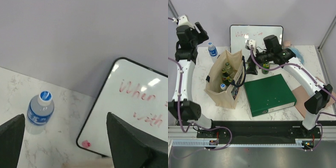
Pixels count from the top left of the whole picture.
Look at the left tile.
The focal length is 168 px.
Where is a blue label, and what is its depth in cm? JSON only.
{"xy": [40, 118], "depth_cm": 40.2}
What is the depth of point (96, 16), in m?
0.378
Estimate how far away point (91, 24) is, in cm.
39.6
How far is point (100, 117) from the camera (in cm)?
48.9
